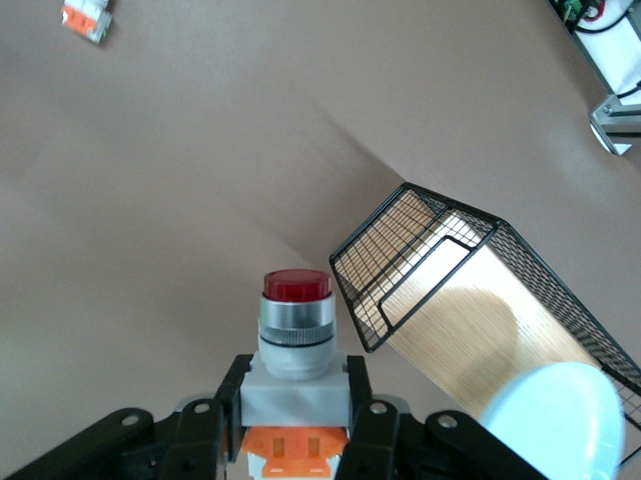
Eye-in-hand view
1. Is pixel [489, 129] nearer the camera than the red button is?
No.
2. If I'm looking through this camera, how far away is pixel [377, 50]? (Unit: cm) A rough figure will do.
49
